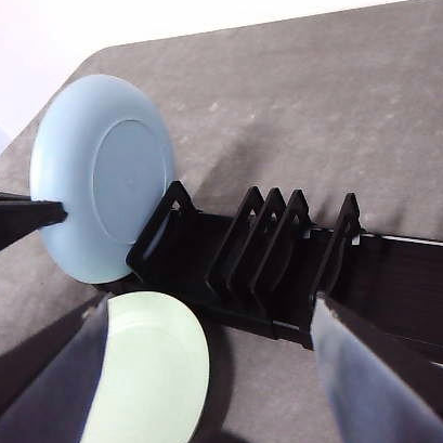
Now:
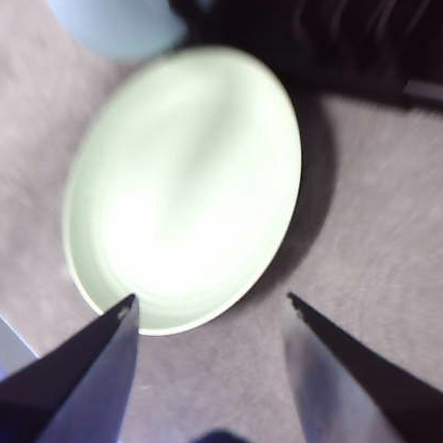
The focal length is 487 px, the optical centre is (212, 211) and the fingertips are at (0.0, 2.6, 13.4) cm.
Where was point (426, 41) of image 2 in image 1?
[284, 296]
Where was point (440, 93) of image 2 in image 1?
[292, 326]
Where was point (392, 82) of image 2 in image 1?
[265, 320]
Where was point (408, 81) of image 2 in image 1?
[273, 321]
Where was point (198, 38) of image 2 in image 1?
[139, 285]
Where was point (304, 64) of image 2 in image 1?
[212, 306]
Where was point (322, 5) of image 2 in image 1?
[221, 273]
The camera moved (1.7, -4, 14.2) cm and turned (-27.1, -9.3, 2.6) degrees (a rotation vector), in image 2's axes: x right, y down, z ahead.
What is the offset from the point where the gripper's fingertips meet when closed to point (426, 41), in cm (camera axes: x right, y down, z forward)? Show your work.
In image 1: (284, 296)
Lens distortion: small
Corrected for the turn = (284, 296) rotated by (27.1, 9.3, -2.6) degrees = (371, 53)
Disparity in x = 371 - 426 = -55 px
Pixels from centre = 371 - 212 = 159 px
Depth = (focal length * move right - pixels from centre * move ahead) / disparity = (487 * 1.7 - 159 * 14.2) / (-55) = (827.9 - 2257.8) / (-55) = -1429.9 / (-55) = 26.0 cm
Right of the camera = (x - centre x) * depth / focal length = (426 - 212) * 26.0 / 487 = 11.4 cm
Down from the camera = (y - centre y) * depth / focal length = (41 - 211) * 26.0 / 487 = -9.1 cm
Offset = (right, down, depth) - fingertips = (11.4, -9.1, 26.0) - (0.0, 2.6, 13.4) = (11.4, -11.7, 12.6) cm
Between the fingers? no
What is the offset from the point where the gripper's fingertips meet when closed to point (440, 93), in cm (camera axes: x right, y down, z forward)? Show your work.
In image 1: (292, 326)
Lens distortion: small
Corrected for the turn = (292, 326) rotated by (27.1, 9.3, -2.6) degrees = (378, 85)
Disparity in x = 378 - 440 = -62 px
Pixels from centre = 378 - 212 = 166 px
Depth = (focal length * move right - pixels from centre * move ahead) / disparity = (487 * 1.7 - 166 * 14.2) / (-62) = (827.9 - 2357.2) / (-62) = -1529.3 / (-62) = 24.7 cm
Right of the camera = (x - centre x) * depth / focal length = (440 - 212) * 24.7 / 487 = 11.6 cm
Down from the camera = (y - centre y) * depth / focal length = (93 - 211) * 24.7 / 487 = -6.0 cm
Offset = (right, down, depth) - fingertips = (11.6, -6.0, 24.7) - (0.0, 2.6, 13.4) = (11.6, -8.6, 11.3) cm
Between the fingers? no
